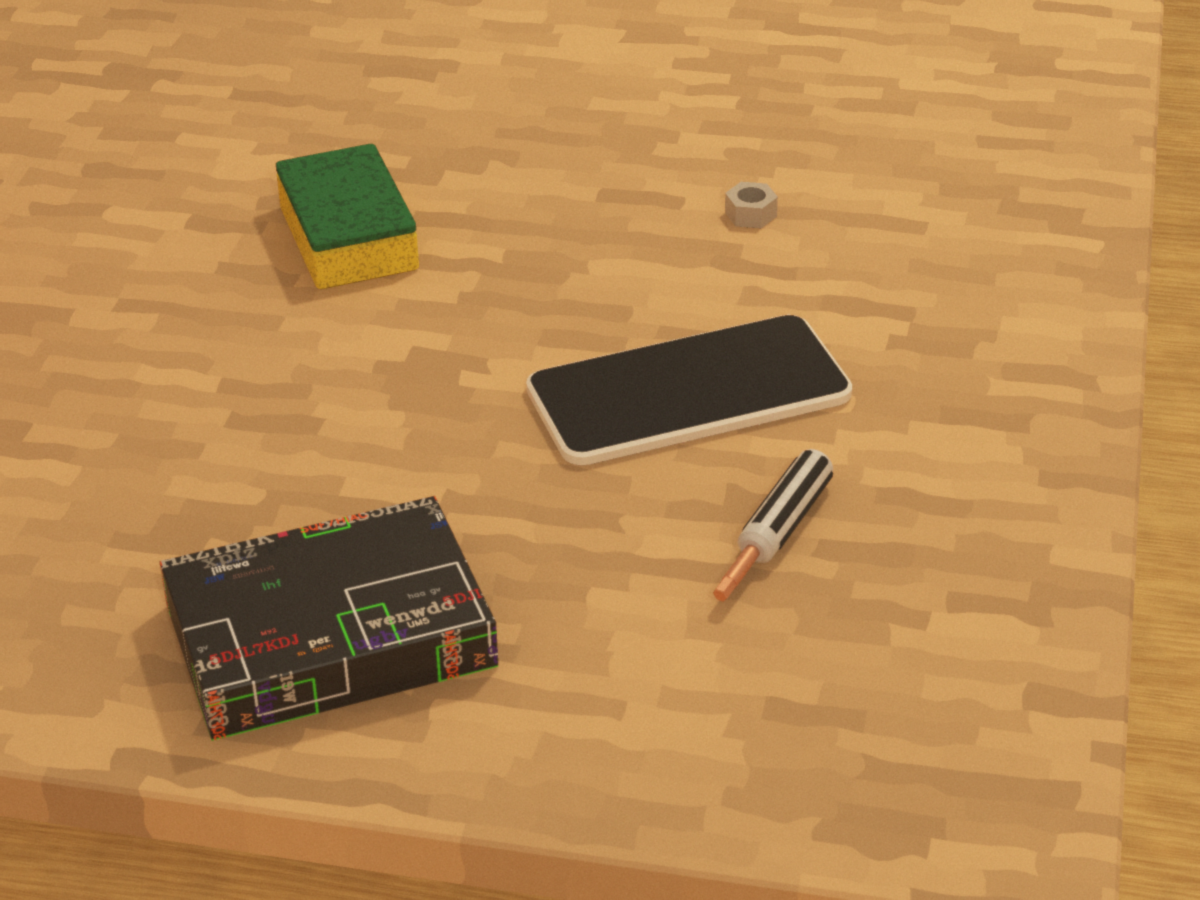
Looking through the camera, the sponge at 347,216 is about 1.3 m away.
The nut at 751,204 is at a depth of 1.4 m.
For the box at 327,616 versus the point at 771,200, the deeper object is the point at 771,200.
